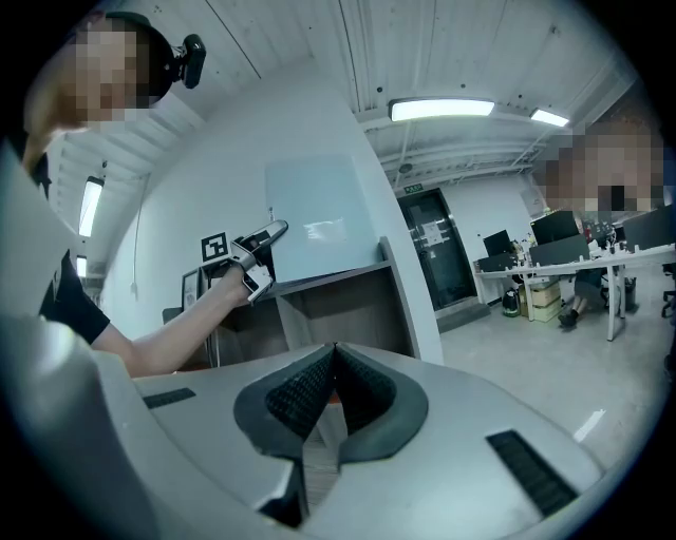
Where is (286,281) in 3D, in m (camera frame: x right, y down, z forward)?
(-0.104, 0.031, 0.312)

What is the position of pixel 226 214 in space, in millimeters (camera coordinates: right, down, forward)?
(-454, -209, 553)

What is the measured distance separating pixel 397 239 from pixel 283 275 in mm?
312

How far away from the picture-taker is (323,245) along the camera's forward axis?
34.2 centimetres

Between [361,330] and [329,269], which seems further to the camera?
[361,330]

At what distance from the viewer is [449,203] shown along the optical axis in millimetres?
2673

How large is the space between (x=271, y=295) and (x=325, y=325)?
0.181 metres

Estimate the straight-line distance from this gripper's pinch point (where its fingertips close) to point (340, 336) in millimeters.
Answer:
352

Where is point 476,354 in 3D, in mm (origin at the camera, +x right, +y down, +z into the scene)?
(1857, 1198, 1564)

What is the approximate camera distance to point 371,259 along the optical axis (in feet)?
1.164

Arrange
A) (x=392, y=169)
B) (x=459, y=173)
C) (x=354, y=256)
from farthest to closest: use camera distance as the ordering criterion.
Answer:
(x=459, y=173) > (x=392, y=169) > (x=354, y=256)

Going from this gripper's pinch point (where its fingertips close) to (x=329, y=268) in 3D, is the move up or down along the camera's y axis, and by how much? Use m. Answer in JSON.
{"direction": "up", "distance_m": 0.048}

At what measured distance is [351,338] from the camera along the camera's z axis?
16.54 inches

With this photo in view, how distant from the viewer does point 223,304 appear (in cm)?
26.3

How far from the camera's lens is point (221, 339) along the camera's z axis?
1.388 ft

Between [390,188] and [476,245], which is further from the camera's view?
[476,245]

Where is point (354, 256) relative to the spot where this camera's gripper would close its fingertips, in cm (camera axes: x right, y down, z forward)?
(4.2, -7.3, 24.2)

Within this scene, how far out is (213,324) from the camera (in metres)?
0.251

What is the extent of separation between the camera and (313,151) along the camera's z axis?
504 mm

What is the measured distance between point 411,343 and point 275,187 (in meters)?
0.472

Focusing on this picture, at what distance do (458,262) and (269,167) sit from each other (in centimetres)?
344.0

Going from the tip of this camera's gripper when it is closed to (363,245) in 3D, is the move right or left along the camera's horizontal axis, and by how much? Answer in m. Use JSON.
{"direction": "right", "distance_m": 0.065}

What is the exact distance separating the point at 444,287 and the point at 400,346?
300.4cm

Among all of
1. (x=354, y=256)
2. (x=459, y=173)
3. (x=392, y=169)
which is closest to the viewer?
(x=354, y=256)

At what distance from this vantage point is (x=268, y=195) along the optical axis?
13.57 inches

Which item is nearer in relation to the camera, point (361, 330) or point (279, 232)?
point (279, 232)

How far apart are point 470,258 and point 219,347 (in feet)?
11.815
